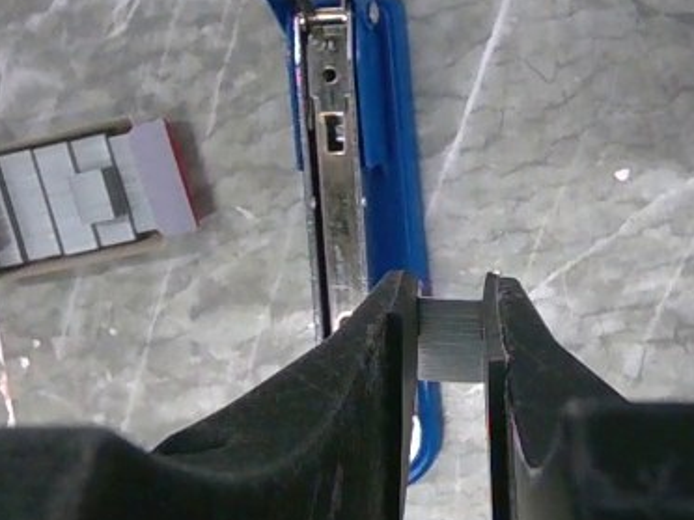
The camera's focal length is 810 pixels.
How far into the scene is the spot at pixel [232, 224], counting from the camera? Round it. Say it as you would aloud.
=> Twenty-seven centimetres
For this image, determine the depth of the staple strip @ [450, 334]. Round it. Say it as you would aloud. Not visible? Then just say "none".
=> Sixteen centimetres
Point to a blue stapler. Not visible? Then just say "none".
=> [333, 73]
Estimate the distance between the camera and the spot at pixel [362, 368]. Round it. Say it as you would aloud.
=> Ten centimetres
